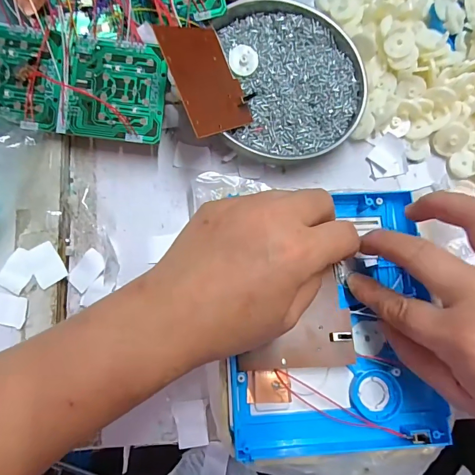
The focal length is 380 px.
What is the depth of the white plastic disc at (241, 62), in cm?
30.4
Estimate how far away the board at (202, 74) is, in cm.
26.6
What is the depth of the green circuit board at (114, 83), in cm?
27.6
